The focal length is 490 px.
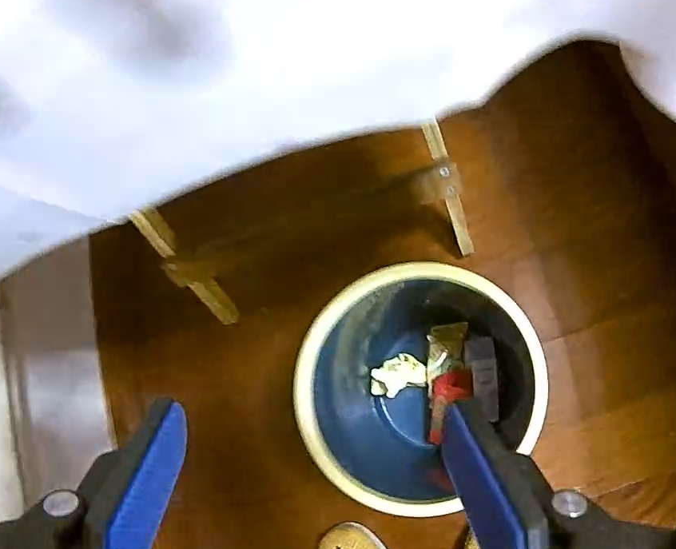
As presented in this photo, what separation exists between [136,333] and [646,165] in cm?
89.9

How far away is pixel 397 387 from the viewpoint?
65.9 centimetres

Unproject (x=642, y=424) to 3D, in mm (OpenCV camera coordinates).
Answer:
(426, 206, 562)

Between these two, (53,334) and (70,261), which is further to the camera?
(70,261)

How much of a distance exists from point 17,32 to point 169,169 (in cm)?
9.6

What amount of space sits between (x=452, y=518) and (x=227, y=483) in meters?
0.358

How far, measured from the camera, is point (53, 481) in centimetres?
57.3

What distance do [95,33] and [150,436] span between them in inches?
4.34

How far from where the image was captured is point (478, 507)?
0.286 feet

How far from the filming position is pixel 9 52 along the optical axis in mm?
109

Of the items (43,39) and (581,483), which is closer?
(43,39)

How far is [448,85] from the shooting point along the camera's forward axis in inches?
7.03

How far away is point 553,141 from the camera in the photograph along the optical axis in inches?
26.52

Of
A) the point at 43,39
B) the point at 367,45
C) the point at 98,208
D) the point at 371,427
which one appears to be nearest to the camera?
the point at 43,39

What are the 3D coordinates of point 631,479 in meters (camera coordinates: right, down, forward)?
(0.414, 0.282, 0.551)

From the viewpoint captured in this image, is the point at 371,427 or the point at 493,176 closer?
the point at 371,427

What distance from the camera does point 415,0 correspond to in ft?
0.435

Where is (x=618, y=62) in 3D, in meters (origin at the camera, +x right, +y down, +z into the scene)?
(0.450, -0.336, 0.636)

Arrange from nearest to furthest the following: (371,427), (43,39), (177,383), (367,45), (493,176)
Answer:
(43,39), (367,45), (371,427), (493,176), (177,383)

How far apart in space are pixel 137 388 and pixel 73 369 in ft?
0.458

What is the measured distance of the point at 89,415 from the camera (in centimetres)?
69.7

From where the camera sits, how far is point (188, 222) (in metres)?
0.852

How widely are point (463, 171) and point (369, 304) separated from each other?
315 mm
